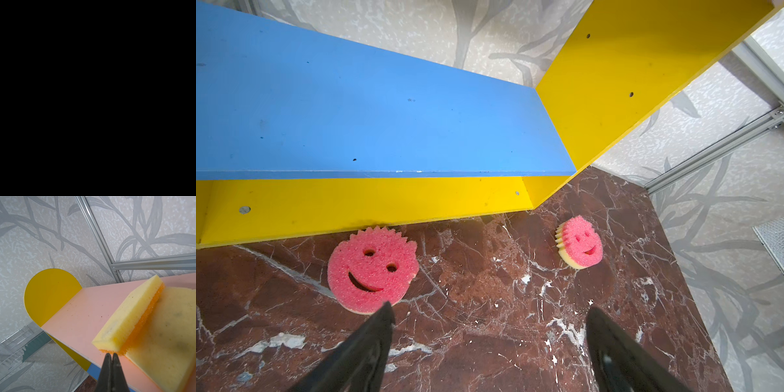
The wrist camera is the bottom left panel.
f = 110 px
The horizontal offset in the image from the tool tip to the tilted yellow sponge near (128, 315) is 0.02 meters right.
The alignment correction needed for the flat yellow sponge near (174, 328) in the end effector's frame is 0.07 meters right and 0.00 meters up.
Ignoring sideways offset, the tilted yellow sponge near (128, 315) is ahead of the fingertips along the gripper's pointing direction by 0.04 meters.
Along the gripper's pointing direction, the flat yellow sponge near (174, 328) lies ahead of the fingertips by 0.03 meters.
